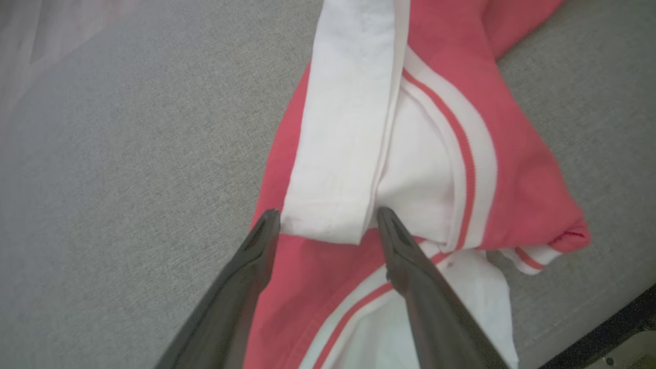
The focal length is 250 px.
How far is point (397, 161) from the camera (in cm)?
10.5
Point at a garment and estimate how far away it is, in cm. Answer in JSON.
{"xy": [406, 136], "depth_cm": 10.8}
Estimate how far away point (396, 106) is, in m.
0.114
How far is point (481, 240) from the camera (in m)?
0.098
